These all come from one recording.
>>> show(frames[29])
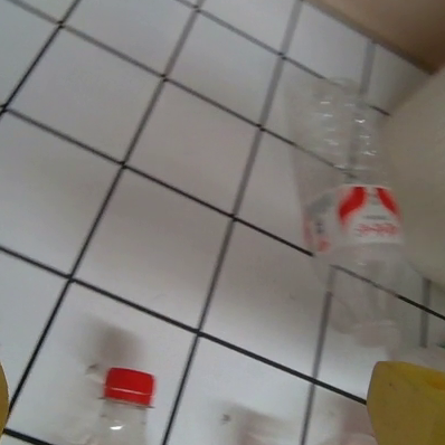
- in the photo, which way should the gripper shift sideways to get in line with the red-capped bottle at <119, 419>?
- left
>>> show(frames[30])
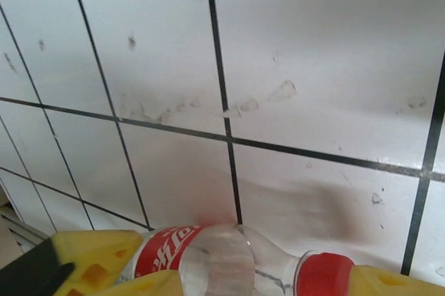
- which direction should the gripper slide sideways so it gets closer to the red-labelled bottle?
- right
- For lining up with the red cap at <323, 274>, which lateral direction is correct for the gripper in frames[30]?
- right
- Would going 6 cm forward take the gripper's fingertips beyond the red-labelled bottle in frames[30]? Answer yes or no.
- yes
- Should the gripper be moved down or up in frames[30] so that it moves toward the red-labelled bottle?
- down
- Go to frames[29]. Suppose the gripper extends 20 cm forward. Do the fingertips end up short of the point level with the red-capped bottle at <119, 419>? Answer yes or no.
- no
